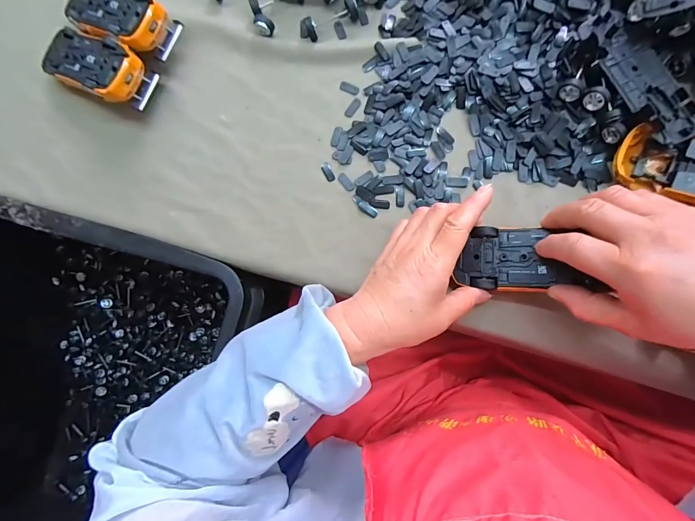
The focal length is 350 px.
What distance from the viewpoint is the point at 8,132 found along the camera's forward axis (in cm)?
39.6

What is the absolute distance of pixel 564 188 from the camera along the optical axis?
30.6 centimetres

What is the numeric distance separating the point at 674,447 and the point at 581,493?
279 millimetres

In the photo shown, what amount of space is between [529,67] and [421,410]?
39.1 cm

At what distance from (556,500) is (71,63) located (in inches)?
21.15

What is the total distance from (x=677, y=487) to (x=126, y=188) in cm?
64.1

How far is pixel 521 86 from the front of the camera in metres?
0.31

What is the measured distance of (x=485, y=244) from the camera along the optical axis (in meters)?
0.29

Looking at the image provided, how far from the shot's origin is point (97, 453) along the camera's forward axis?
0.916 feet

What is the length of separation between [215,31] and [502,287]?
1.231 ft

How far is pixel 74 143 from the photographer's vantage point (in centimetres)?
37.9

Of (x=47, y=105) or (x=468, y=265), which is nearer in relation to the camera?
(x=468, y=265)

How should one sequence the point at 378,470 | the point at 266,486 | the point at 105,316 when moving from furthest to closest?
the point at 105,316
the point at 266,486
the point at 378,470

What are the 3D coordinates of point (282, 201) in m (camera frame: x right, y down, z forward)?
(-0.062, -0.058, 0.347)

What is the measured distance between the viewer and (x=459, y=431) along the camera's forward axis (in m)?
0.30

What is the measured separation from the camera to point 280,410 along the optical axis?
262mm

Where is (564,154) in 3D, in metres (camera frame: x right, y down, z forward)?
(0.191, -0.093, 0.302)

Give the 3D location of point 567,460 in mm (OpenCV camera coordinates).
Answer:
(161, 147, 253)

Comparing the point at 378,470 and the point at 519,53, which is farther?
the point at 519,53

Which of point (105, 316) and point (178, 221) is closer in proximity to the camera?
point (178, 221)

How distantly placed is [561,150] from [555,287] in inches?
5.09

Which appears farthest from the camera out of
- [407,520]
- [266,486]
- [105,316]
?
[105,316]

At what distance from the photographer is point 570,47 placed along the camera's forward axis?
0.998ft
